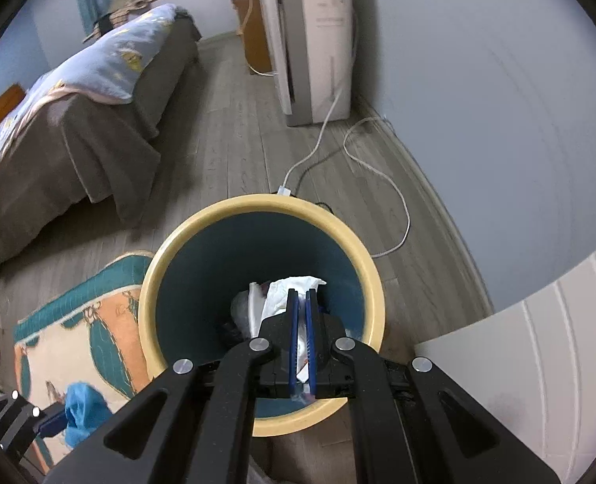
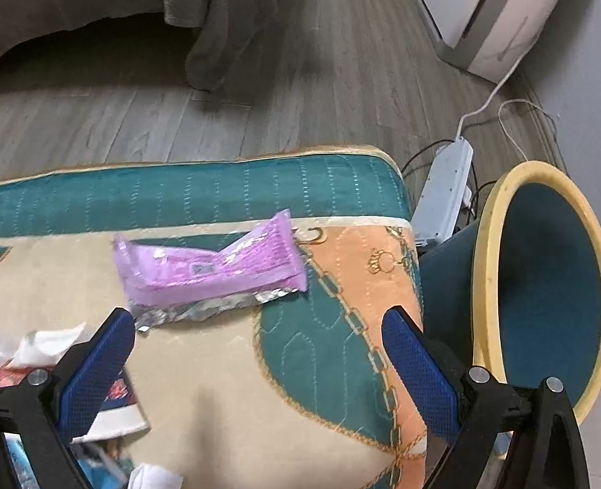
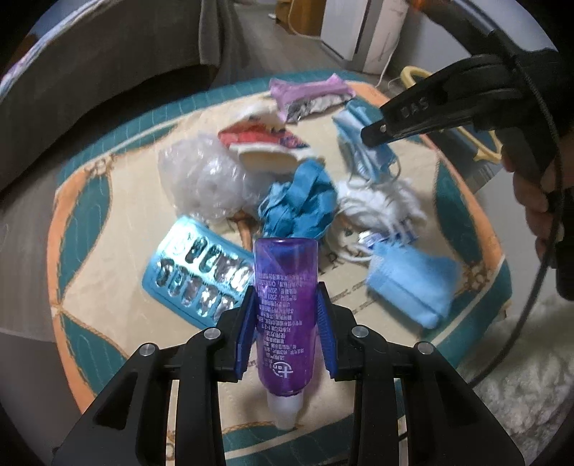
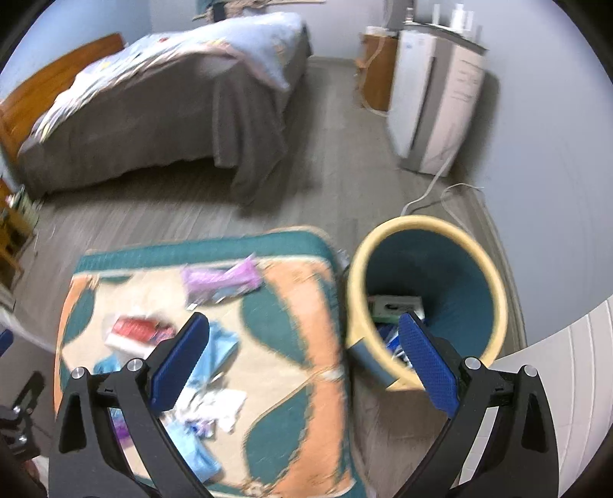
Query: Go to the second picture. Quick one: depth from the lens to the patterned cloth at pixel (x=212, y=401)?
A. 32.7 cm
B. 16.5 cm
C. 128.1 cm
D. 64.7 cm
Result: B
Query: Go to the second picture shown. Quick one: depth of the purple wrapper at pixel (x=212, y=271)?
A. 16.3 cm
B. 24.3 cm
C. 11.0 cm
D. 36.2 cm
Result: A
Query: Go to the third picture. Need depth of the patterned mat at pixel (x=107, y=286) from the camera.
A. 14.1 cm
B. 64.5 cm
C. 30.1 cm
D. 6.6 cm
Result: A
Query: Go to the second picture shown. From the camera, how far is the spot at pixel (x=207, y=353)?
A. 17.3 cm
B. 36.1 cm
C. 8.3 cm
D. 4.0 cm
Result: A
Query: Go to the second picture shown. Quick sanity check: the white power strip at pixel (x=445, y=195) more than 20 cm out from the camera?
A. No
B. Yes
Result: B
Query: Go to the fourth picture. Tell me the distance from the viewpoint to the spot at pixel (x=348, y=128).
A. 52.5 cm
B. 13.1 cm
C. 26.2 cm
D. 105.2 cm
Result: D
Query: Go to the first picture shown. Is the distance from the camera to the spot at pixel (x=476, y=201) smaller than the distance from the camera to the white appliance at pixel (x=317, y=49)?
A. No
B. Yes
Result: B
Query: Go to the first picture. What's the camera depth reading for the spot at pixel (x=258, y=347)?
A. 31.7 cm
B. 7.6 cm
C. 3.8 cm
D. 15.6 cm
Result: B
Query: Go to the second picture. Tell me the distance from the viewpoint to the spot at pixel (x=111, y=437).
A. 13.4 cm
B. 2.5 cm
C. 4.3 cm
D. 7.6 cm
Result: A
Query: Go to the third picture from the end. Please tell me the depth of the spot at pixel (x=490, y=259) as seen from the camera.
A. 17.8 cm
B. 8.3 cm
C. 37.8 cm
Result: A
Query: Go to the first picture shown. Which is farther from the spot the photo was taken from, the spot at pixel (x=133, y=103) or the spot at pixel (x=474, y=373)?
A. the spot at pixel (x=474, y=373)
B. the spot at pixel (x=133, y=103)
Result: B
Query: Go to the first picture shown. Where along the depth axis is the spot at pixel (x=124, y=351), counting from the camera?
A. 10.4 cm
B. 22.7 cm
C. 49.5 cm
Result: B
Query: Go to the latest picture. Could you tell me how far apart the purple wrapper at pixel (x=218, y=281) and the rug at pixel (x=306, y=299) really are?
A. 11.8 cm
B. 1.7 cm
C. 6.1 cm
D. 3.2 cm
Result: A
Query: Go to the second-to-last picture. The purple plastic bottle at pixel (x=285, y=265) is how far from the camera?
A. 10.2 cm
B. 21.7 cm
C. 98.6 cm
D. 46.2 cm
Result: A
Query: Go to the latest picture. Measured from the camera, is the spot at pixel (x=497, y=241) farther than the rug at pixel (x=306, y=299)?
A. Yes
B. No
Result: A
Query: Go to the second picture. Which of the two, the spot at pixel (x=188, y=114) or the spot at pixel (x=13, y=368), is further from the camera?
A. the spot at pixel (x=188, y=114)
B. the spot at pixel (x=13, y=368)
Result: A
